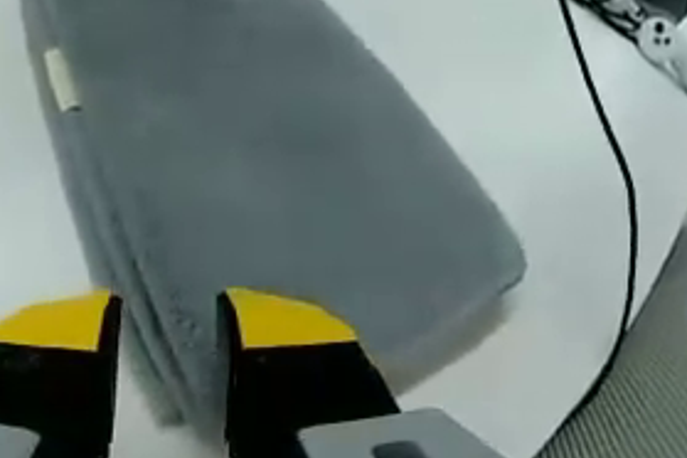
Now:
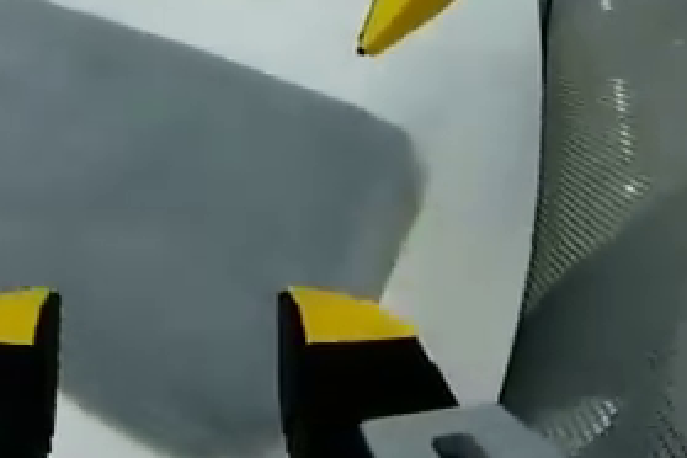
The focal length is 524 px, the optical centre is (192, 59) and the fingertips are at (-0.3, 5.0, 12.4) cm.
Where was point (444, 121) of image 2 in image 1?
[552, 275]
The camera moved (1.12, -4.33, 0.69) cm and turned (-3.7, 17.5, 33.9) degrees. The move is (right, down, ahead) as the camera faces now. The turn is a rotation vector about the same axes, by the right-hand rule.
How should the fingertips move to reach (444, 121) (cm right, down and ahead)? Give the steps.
In image 1: (552, 275)
Lens distortion: too large to triangulate
Depth by eye ≈ 27.4 cm
Right of the camera ≈ 14.4 cm
Down from the camera ≈ 3.6 cm
From the fingertips = (right, down, depth) - fingertips = (14.4, 3.6, 27.4) - (-0.3, 5.0, 12.4) = (14.7, -1.4, 15.0) cm
Would closing now pinch that exact spot? no
